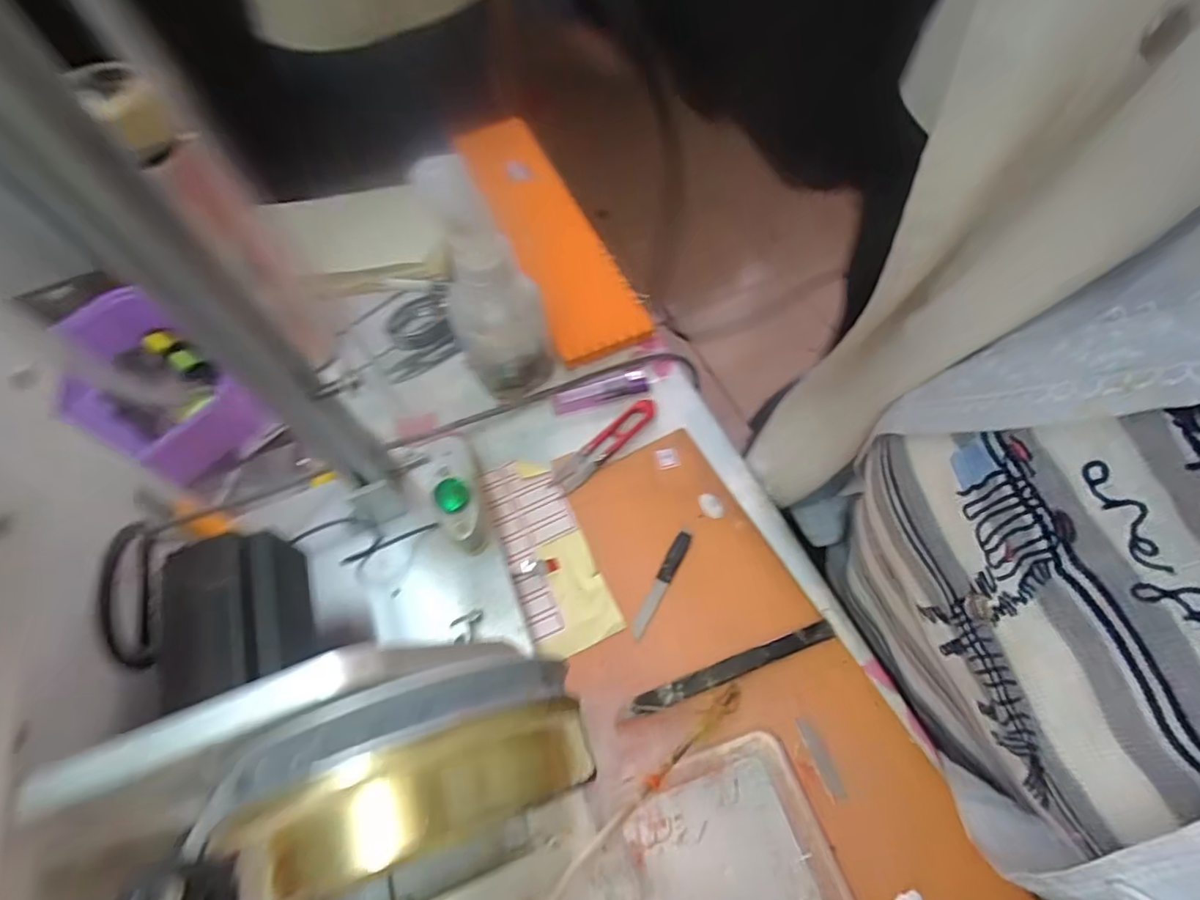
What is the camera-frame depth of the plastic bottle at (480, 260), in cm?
39.5
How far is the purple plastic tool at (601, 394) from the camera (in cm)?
44.4
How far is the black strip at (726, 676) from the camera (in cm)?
33.6
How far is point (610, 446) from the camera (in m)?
0.42
